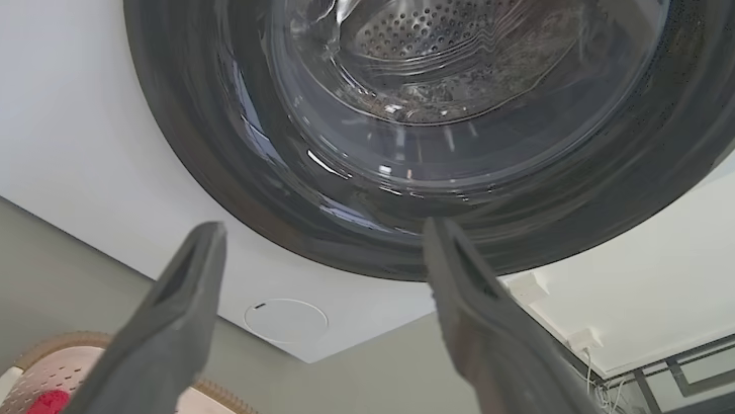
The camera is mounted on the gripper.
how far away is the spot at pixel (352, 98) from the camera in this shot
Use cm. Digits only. 42.0
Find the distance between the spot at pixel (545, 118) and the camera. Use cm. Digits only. 44.1
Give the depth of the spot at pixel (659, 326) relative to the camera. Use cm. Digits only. 150.9
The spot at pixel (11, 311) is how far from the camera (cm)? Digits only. 44.8
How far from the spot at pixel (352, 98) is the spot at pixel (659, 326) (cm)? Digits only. 145.9
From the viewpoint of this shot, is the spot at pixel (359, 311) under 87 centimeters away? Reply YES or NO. YES
